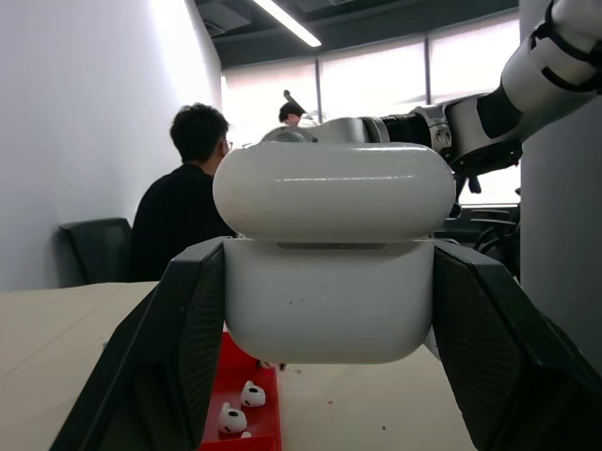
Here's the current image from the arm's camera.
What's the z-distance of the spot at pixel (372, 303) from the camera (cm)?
8.4 centimetres.

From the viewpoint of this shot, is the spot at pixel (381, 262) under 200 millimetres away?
Yep.

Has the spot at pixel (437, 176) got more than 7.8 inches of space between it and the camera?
Nope.

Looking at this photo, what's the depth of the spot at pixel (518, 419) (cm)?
6.2 centimetres.

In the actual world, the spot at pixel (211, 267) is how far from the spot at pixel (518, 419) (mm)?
65 millimetres.

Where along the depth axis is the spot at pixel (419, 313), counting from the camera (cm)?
8.5 centimetres.

